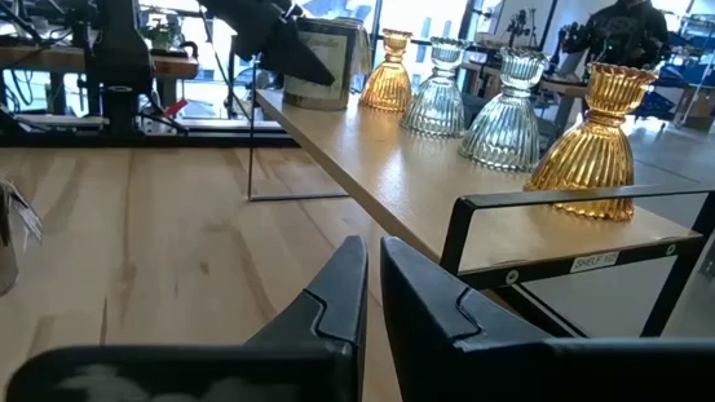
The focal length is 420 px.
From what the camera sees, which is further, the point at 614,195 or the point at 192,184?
the point at 192,184

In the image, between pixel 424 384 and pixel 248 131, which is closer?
pixel 424 384

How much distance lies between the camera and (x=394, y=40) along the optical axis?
0.489 meters

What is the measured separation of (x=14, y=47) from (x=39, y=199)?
4.120 feet

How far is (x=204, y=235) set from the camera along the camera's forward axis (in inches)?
18.13

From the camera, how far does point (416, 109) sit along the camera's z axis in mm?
432

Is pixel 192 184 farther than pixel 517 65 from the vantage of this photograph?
Yes

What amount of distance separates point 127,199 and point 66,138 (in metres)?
0.226

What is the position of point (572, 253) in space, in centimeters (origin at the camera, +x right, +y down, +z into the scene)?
(11.0, 2.7, 22.0)

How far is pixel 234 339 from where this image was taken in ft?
1.077

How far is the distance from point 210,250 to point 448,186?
0.883 feet

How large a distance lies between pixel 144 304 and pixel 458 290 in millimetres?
341

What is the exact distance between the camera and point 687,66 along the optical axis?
414.1cm

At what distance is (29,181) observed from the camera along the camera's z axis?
50.9cm

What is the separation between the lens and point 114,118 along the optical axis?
26.08 inches

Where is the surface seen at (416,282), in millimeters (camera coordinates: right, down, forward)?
(11, 15, 79)

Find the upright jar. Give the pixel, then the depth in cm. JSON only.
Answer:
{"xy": [321, 52], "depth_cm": 44.4}

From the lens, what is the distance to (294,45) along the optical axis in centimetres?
41.0
